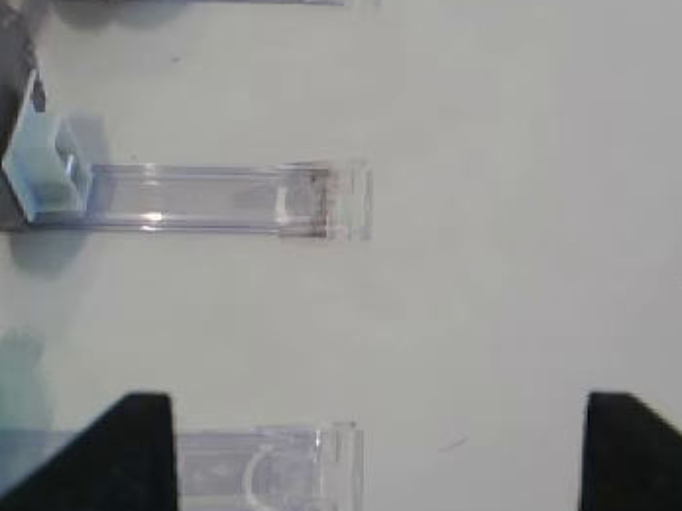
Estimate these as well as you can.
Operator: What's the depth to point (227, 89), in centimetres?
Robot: approximately 45.4 cm
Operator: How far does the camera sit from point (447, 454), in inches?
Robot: approximately 13.4 in
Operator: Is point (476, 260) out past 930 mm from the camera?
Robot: nope
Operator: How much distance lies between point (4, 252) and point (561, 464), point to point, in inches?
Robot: approximately 9.3 in
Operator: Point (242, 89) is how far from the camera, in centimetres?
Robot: approximately 45.4 cm
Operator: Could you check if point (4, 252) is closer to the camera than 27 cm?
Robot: nope
